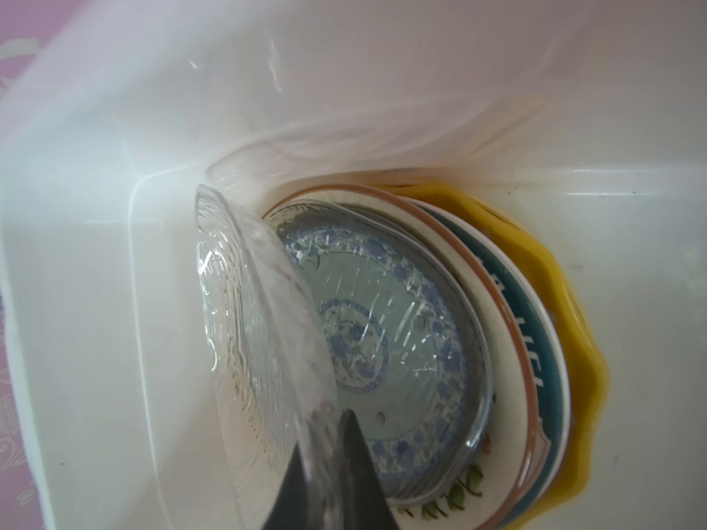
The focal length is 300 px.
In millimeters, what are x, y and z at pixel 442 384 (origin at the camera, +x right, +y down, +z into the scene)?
(43, 55, 153)

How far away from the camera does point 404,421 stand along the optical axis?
17.0 centimetres

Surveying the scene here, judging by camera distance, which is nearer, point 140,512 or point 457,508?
point 457,508

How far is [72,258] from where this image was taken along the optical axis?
0.131 meters

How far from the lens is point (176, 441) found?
18.6 centimetres

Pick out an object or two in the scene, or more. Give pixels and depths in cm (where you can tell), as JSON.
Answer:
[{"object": "stacked plates", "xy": [397, 330], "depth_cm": 16.5}, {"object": "clear glass plate", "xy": [250, 343]}]

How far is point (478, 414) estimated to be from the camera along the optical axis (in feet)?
0.453

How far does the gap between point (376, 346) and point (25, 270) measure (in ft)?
0.566

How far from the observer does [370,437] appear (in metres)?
0.184

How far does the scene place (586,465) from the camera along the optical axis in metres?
0.145

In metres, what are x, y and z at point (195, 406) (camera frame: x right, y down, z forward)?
(-0.108, 0.091, 0.196)

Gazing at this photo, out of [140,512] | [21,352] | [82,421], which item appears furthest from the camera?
[140,512]

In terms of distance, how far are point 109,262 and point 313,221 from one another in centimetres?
10.9

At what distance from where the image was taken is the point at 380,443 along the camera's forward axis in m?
0.180

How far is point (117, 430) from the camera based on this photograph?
15.9 cm

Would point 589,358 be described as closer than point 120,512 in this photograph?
Yes

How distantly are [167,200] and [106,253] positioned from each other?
0.039 m
